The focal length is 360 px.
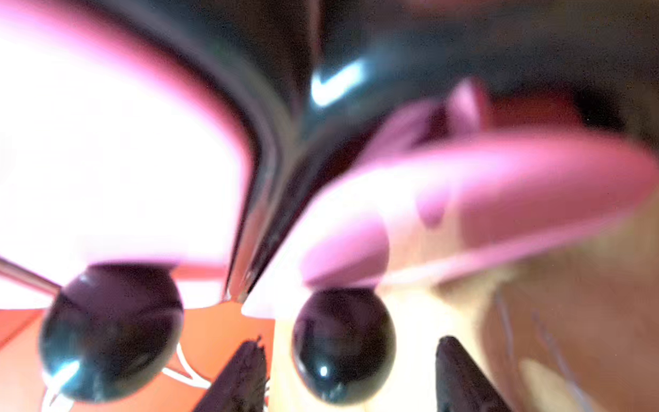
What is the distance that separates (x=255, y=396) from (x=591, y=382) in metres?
0.070

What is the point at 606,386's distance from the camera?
0.067 m

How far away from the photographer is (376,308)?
9.0cm

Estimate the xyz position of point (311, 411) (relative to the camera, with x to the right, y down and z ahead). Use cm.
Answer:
(-1.1, 12.9, 26.8)

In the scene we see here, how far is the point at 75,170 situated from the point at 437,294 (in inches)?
4.15

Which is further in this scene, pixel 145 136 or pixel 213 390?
pixel 213 390

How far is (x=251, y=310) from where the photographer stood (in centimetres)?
14.1

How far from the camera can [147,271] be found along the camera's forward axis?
9.3 cm

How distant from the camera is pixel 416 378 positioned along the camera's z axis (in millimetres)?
133

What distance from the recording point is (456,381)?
0.273ft

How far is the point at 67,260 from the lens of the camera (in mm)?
91

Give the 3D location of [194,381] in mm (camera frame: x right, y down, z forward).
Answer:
(-171, 204, 504)

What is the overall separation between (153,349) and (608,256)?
9.9 cm

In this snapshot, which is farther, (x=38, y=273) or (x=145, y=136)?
(x=38, y=273)

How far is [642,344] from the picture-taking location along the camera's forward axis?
6.1 cm

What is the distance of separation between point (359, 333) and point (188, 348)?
0.477m

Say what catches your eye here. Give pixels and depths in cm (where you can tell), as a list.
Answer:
- round black knob (342, 344): 8.5 cm
- bottom drawer (485, 196)

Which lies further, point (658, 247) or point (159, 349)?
point (159, 349)
